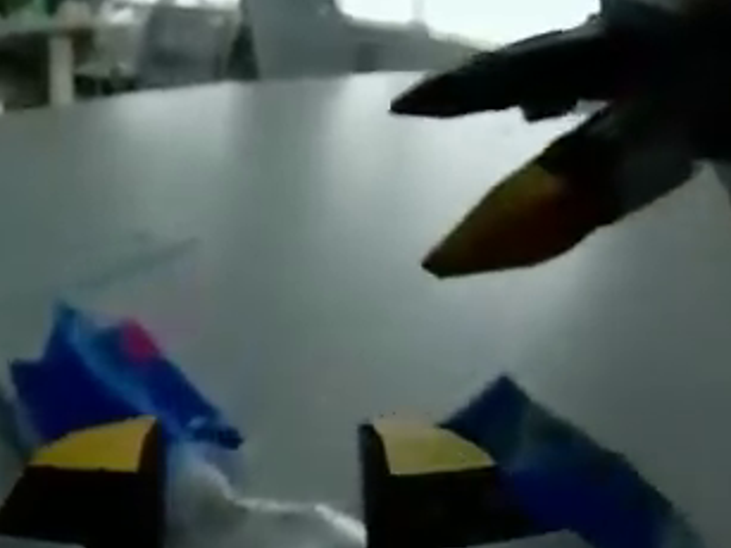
How much distance separates the camera from point column 270, row 70? Report lengths in mm. Answer: 1284 millimetres
How much distance separates the camera from point column 39, row 5? Report lengths in mm. Answer: 2454 millimetres
How much distance separates the camera from point column 279, row 91? Report lengths in mm. Answer: 1140 millimetres
How much distance separates the camera from point column 215, row 22? Report lengths in mm. Answer: 2261 millimetres
How much distance separates the camera from point column 360, row 534? Report lengths in mm. Answer: 168 millimetres
How much distance separates the camera from point column 429, row 415? Report lengths in mm. Answer: 304 millimetres
What's the distance from my viewpoint to point column 263, row 153? Report lengths in mm. Answer: 687 millimetres
